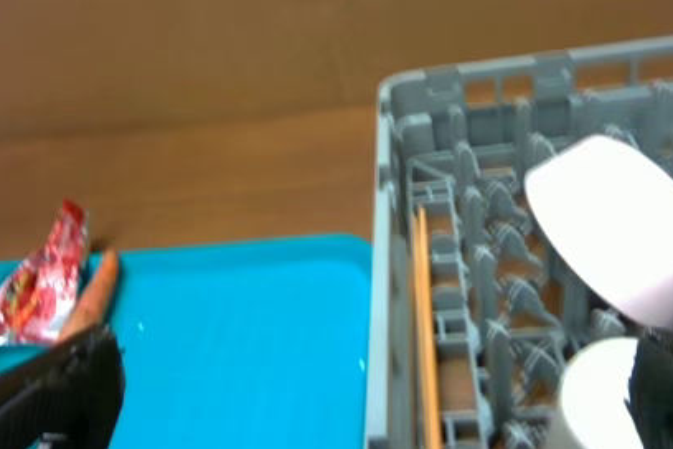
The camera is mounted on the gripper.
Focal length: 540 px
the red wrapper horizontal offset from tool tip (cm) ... left: 28.4
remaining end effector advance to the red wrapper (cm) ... 26.5
